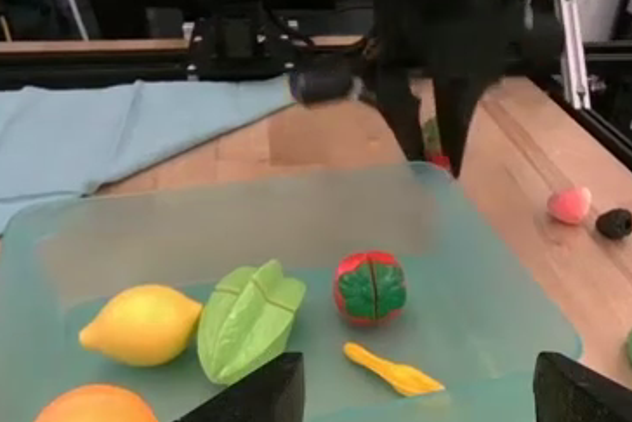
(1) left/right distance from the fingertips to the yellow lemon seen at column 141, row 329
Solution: Probably 12.8 cm left.
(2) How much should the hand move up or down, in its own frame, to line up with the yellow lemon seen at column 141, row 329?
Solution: Move 6.6 cm down.
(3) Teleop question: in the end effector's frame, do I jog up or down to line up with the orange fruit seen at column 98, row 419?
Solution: Go down.
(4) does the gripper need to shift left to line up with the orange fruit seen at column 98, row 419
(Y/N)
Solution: Y
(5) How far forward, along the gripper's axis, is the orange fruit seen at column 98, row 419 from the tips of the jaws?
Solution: Estimated 9.1 cm.
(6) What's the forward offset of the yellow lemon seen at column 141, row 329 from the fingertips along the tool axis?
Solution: Approx. 16.4 cm.
